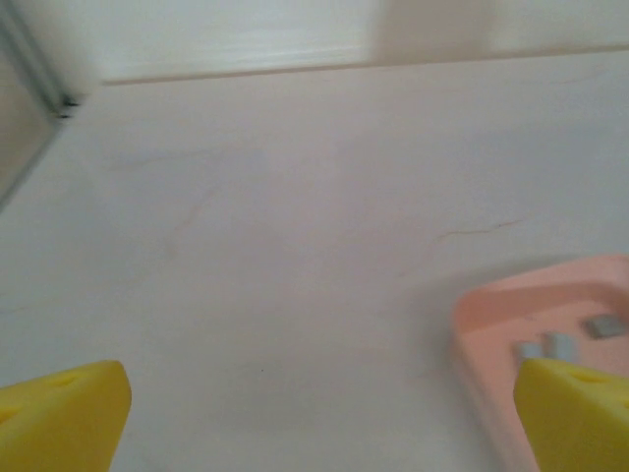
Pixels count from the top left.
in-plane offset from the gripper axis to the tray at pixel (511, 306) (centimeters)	12.3 to the right / 7.5 down
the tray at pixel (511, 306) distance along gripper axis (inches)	5.2
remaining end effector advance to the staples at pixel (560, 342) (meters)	0.116
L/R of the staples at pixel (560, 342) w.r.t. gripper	right
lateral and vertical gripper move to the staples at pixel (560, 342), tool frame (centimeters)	14.9 to the right / 9.0 down
